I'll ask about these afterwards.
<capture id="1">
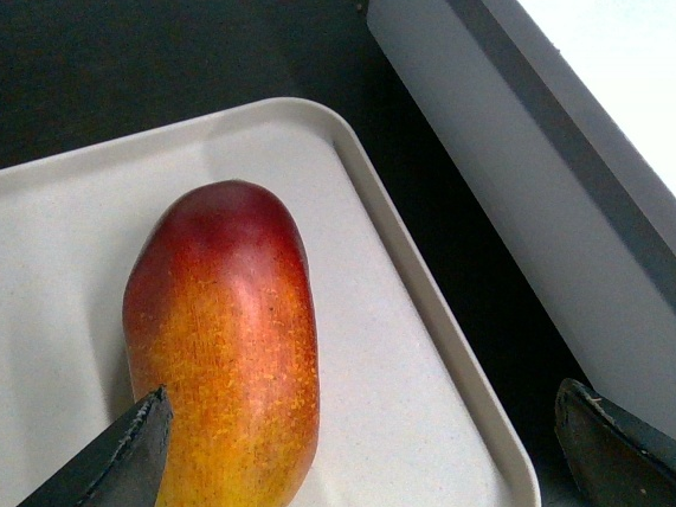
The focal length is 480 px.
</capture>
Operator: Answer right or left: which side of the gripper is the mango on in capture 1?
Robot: Left.
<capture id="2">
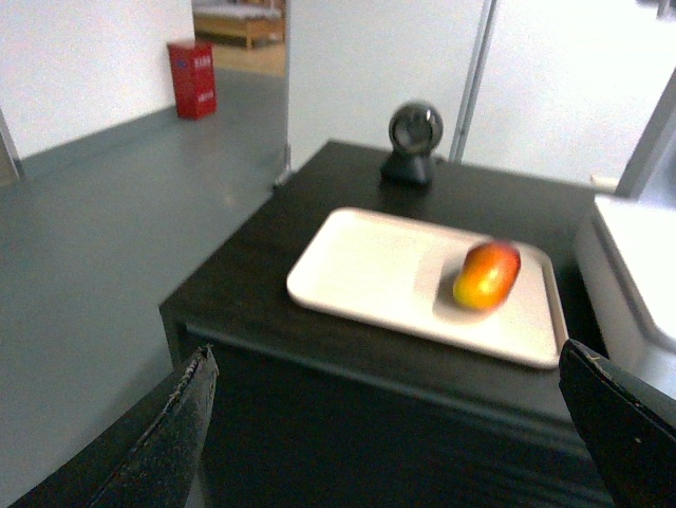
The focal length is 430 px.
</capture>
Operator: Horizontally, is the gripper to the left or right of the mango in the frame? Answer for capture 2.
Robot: Left.
